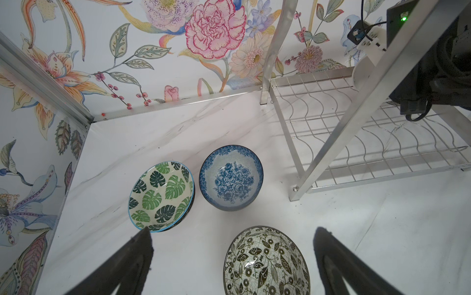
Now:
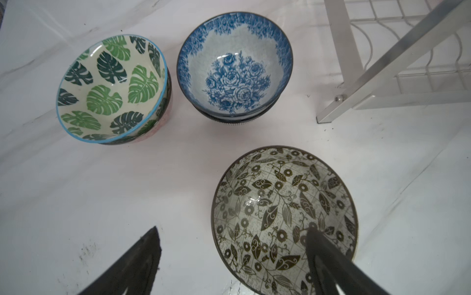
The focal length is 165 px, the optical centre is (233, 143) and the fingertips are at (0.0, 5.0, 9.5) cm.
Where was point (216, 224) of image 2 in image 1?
[226, 283]
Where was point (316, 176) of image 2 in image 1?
[285, 243]
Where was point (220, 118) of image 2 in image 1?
[225, 209]
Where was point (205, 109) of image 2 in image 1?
[216, 204]
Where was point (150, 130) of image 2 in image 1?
[182, 219]
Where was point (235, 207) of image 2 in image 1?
[239, 270]
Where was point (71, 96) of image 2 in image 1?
[135, 201]
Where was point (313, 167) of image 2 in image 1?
[281, 238]
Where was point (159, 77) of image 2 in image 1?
[186, 182]
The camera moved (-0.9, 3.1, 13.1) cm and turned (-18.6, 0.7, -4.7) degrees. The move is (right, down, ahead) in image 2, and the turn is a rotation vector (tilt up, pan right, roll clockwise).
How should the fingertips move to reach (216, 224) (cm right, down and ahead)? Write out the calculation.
In image 1: (226, 283)
Lens distortion: small, but non-square pixels can throw off triangulation
Estimated depth ~ 14.5 cm
Right of the camera ~ -1.5 cm
Down from the camera ~ 6.7 cm
Offset = (right, down, depth) - fingertips = (-1.5, 6.7, 14.5) - (0.0, 5.0, 9.5) = (-1.5, 1.7, 5.0) cm
Would closing now pinch that exact spot? no
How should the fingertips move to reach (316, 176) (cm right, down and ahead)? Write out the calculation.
In image 1: (285, 243)
Lens distortion: small
With the camera's turn undone = (285, 243) rotated by (18.6, -0.7, 4.7) degrees = (271, 183)
Parallax in x = 271 - 316 = -45 px
Pixels from centre = 271 - 233 = 38 px
Depth = (focal length * move right - pixels from centre * move ahead) / parallax = (165 * (-0.9) - 38 * 13.1) / (-45) = (-148.5 - 497.8) / (-45) = -646.3 / (-45) = 14.4 cm
Right of the camera ~ 7.3 cm
Down from the camera ~ 2.7 cm
Offset = (right, down, depth) - fingertips = (7.3, 2.7, 14.4) - (0.0, 5.0, 9.5) = (7.3, -2.3, 4.9) cm
Would closing now pinch that exact spot? no
